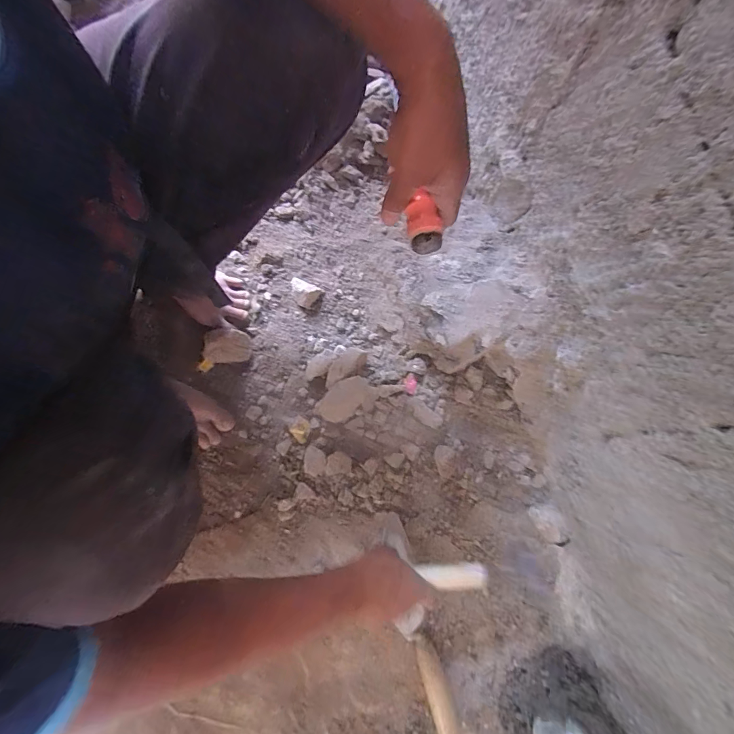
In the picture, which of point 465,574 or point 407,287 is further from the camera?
point 407,287

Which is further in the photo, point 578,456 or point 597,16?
point 578,456

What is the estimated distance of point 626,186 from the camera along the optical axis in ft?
1.105

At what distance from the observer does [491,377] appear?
0.589 m

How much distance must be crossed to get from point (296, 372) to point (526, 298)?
37.8cm

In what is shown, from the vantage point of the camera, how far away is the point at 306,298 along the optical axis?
0.662 metres

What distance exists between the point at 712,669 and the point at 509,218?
532mm

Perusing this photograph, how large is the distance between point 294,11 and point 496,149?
1.109ft

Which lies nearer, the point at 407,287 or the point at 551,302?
the point at 551,302

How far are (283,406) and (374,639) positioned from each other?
1.245ft

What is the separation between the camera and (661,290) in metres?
0.319

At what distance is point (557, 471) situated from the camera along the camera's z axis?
0.531 meters

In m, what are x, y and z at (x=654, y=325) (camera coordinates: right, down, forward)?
(0.249, -0.036, 0.332)

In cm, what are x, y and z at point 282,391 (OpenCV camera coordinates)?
(-14.4, 4.2, 65.3)

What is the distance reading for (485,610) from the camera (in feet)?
1.833

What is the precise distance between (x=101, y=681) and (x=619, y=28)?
2.113 ft

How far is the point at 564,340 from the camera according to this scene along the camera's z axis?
0.465m

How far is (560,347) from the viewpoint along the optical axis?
47.0cm

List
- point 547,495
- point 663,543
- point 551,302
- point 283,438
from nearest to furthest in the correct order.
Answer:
point 663,543 < point 551,302 < point 547,495 < point 283,438

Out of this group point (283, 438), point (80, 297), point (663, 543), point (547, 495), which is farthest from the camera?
point (283, 438)

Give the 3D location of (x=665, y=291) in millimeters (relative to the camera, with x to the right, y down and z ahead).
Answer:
(246, -62, 315)

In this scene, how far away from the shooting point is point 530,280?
1.658 feet

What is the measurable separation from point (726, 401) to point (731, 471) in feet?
0.177
